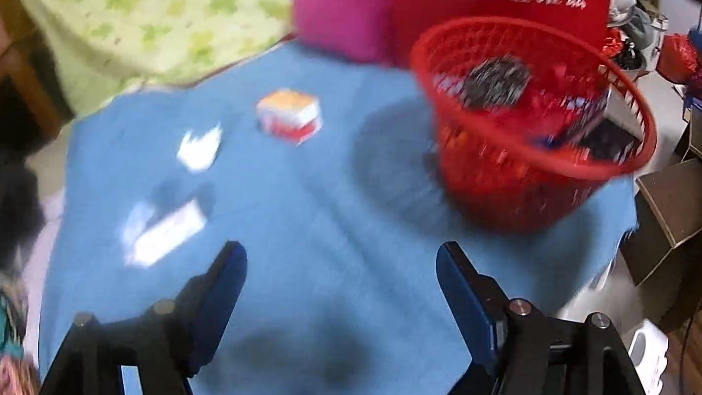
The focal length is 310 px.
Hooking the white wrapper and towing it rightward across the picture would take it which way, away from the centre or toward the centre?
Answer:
toward the centre
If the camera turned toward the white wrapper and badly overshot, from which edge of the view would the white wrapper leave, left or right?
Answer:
right
